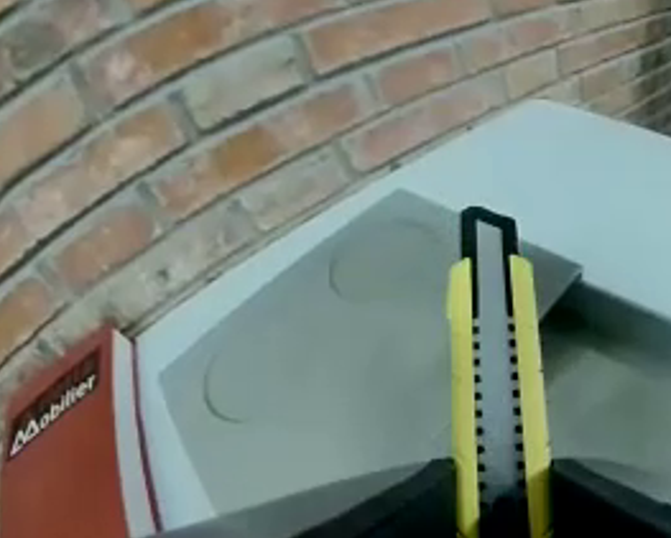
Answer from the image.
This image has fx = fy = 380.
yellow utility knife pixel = (498, 470)
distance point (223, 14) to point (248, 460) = 335 mm.
